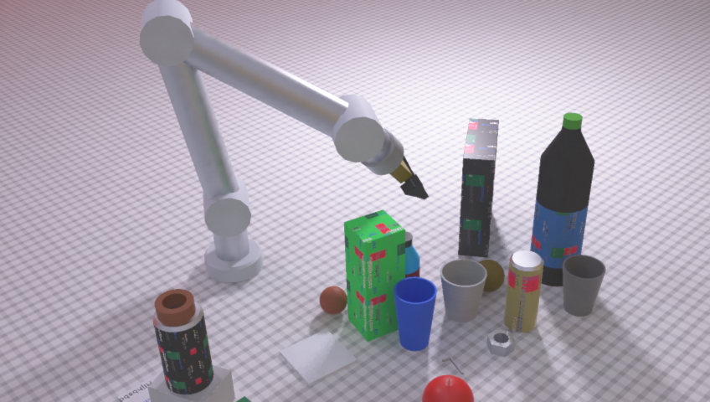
What distance is there between the nut near [502, 347] and the can near [523, 291]? Reply in plain English. -> A string stretched from the nut near [502, 347] to the can near [523, 291] would measure 0.09 m.
depth check: the box near [477, 187] beyond the cup near [416, 313]? Return a boolean. -> True
Give an estimate of the distance between the box near [477, 187] and the point at [460, 371]. Reply in plain English. -> The distance from the box near [477, 187] to the point at [460, 371] is 0.34 m.
The point at [390, 273] is how far from the camera? Reply in plain English. -> The z-distance from the camera to the point at [390, 273] is 1.24 m.
Can you tell how far the point at [419, 167] is from the camera? Reply in plain English. -> The point at [419, 167] has a depth from the camera of 1.78 m.
